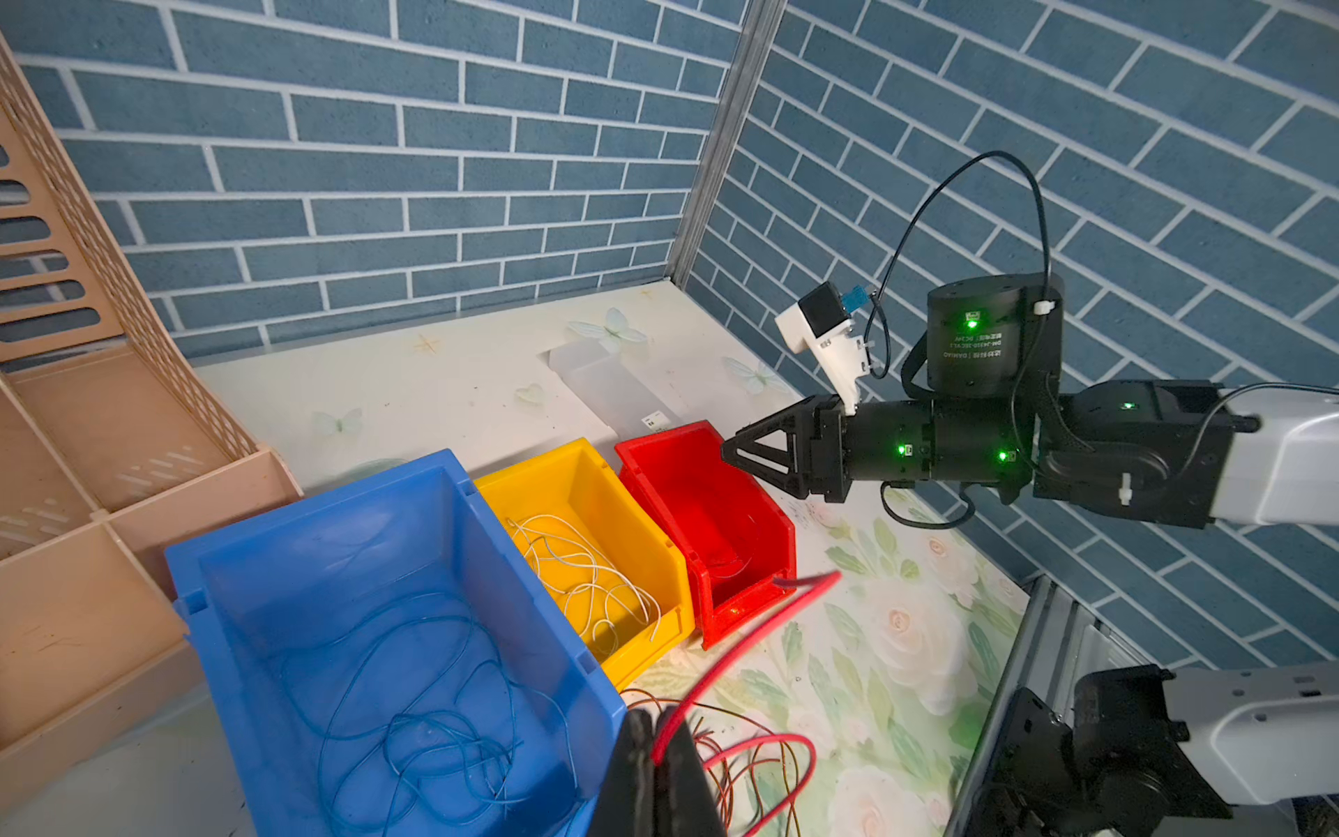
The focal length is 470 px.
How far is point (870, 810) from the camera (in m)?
0.37
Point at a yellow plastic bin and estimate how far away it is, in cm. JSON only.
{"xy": [565, 483], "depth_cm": 43.3}
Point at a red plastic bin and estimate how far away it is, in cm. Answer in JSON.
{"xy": [732, 533], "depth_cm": 48.6}
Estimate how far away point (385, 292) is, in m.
0.55
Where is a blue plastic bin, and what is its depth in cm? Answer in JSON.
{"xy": [351, 582], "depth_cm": 33.2}
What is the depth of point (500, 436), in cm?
49.4
